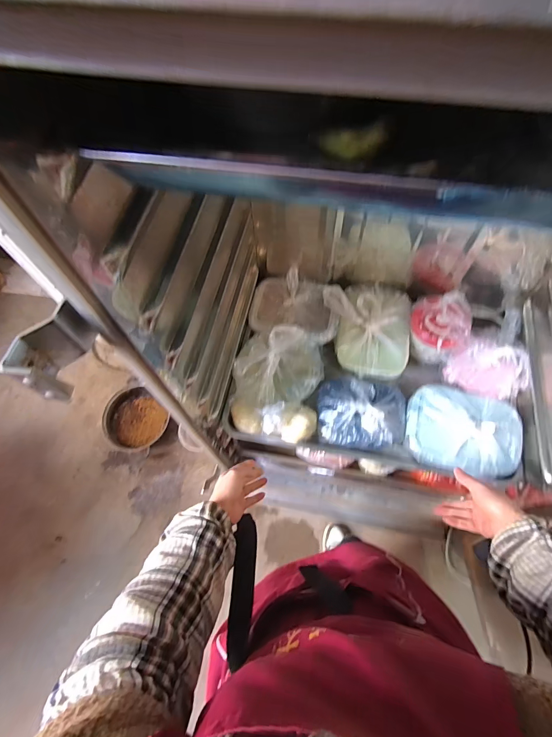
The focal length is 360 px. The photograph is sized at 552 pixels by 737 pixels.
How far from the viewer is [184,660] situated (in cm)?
33.9

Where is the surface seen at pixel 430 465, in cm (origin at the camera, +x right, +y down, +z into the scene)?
(28.4, 17.7, 65.7)

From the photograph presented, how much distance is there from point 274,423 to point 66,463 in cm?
102.9

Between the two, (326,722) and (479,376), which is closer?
(326,722)

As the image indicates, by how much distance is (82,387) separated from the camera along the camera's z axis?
137.5 cm

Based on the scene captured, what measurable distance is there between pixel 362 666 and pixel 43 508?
132.3 cm

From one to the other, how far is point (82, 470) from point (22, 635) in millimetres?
499

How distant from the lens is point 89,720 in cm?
22.8

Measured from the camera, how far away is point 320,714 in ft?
0.703

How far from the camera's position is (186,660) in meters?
0.340

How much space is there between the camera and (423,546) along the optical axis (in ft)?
3.869

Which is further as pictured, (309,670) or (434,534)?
(434,534)

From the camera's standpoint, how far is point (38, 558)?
1.174 m

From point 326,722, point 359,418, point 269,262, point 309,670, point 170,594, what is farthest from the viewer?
point 269,262

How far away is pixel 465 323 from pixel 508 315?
0.111m

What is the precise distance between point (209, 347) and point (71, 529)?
1041mm

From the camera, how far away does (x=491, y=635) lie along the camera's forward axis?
2.773 feet

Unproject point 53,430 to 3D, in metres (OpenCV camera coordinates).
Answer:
(-0.824, 0.231, 1.332)

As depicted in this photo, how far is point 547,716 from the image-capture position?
7.97 inches

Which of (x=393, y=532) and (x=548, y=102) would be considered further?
(x=393, y=532)

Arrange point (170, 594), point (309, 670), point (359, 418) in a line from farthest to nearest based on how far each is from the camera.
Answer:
1. point (359, 418)
2. point (170, 594)
3. point (309, 670)

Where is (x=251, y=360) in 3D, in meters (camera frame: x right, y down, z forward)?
(-0.048, -0.016, 0.708)

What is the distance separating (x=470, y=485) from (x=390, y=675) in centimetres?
37.3
